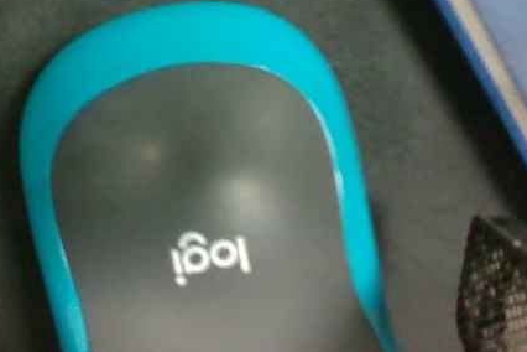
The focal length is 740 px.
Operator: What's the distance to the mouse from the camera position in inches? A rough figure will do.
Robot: 4
